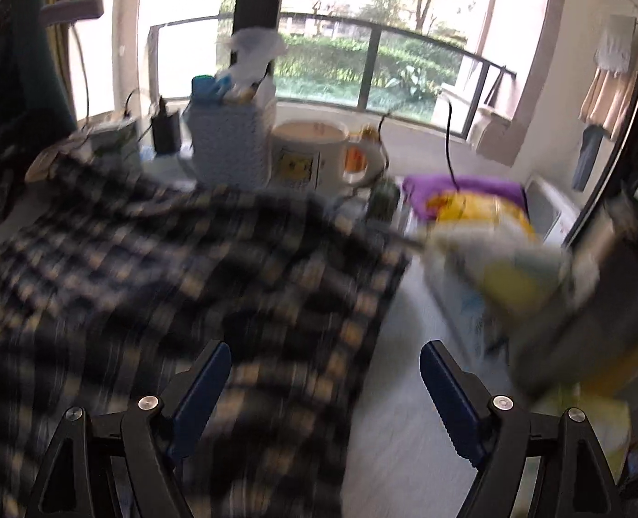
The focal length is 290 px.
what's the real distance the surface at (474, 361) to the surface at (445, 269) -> 3.3 inches
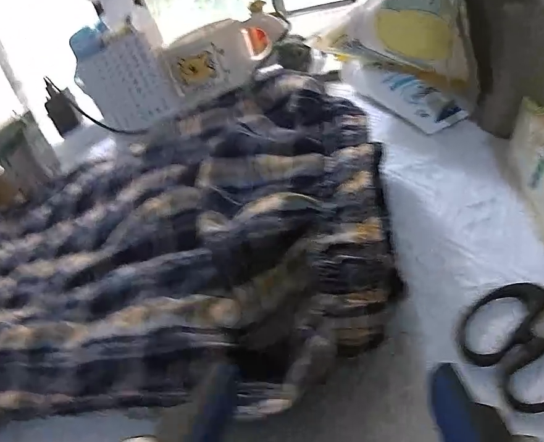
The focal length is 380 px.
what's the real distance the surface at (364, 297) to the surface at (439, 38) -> 7.5 inches
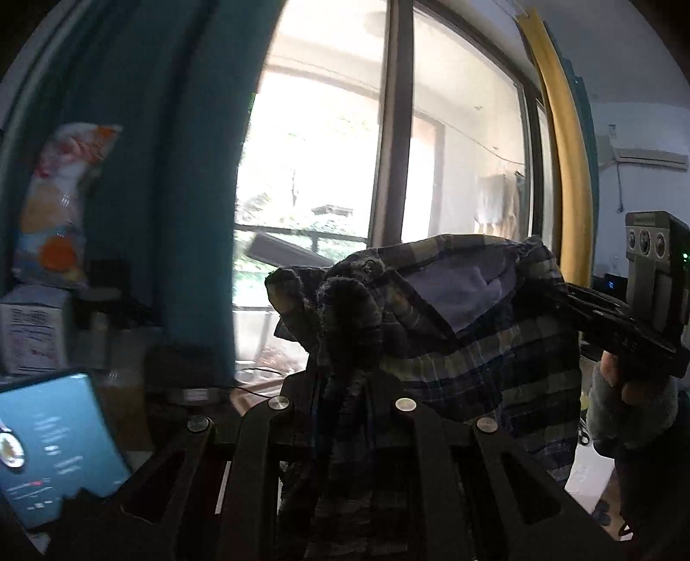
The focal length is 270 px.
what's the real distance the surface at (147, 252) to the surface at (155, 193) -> 4.1 inches
